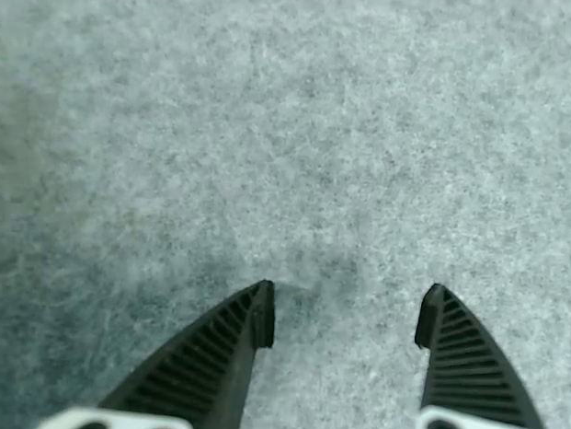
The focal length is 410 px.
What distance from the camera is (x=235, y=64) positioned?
0.157m

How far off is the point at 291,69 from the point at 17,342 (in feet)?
0.420

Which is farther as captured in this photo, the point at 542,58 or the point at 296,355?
the point at 542,58

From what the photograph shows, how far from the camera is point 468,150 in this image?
164mm

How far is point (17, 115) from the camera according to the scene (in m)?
0.139

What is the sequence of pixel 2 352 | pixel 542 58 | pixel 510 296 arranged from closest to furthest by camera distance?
pixel 2 352 → pixel 510 296 → pixel 542 58

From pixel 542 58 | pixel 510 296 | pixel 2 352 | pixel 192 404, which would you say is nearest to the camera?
pixel 192 404

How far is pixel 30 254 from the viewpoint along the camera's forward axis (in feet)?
0.423

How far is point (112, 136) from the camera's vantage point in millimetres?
142

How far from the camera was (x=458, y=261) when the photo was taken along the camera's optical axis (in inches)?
5.97

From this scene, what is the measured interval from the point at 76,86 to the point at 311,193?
8.8 centimetres

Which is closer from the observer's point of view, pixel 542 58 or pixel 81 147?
pixel 81 147

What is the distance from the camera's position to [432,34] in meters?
0.177

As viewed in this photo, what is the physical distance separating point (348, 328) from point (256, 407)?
0.039m

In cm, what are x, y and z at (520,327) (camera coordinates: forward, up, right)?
(15.0, -4.1, 8.7)

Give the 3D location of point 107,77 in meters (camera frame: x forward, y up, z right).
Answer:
(0.147, 0.048, -0.062)

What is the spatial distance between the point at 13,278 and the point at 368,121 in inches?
5.12

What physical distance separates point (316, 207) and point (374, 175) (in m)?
0.026

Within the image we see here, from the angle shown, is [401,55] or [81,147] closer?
[81,147]

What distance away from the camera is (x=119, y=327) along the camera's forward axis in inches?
5.05

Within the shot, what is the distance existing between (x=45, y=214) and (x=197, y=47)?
0.079m

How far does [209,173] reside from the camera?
14.5 centimetres

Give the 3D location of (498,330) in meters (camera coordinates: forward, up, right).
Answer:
(0.148, -0.042, 0.077)
